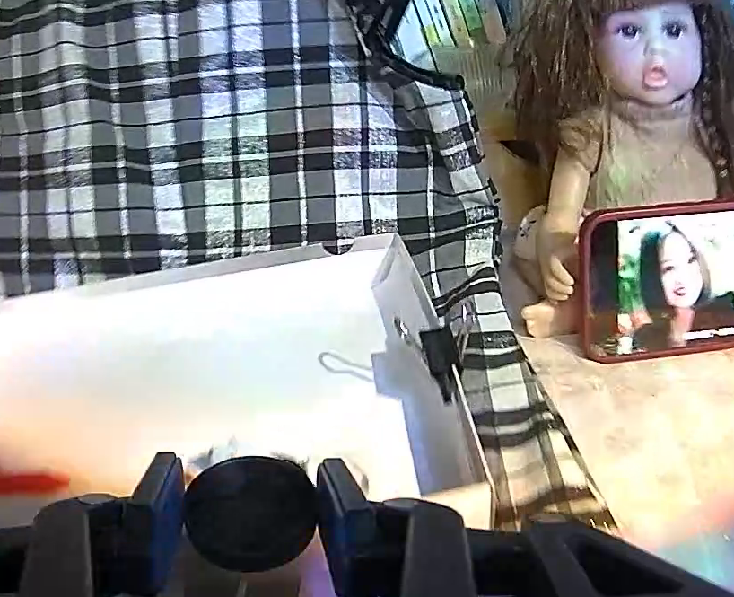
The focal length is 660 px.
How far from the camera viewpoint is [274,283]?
0.416m

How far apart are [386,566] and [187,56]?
1.305ft

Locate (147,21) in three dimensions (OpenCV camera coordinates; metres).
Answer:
(-0.143, -0.191, 0.413)

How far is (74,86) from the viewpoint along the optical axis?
1.344 ft

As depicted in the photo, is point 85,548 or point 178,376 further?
point 178,376

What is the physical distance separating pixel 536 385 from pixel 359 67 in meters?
0.239

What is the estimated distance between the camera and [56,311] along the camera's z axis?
408mm

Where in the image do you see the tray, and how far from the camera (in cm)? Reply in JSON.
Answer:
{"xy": [166, 358], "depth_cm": 37.7}

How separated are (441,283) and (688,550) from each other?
23.4cm

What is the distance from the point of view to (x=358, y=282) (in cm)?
42.2

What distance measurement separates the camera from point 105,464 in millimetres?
295

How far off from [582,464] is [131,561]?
214 millimetres

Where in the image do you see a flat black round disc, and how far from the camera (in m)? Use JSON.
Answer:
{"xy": [249, 513], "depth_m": 0.136}

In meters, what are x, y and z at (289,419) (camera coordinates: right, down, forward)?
(-0.036, 0.058, 0.316)

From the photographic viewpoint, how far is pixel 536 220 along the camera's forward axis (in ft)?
1.408

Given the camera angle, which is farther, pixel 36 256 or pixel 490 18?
pixel 490 18

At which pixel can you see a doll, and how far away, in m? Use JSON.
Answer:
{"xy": [646, 97], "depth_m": 0.353}

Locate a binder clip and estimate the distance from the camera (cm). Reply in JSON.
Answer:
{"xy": [441, 348], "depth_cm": 30.1}

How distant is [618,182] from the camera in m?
0.382

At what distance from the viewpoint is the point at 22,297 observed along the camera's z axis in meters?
0.405

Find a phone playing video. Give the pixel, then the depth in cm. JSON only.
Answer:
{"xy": [709, 276], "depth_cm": 32.7}

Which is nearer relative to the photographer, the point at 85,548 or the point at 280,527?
the point at 85,548
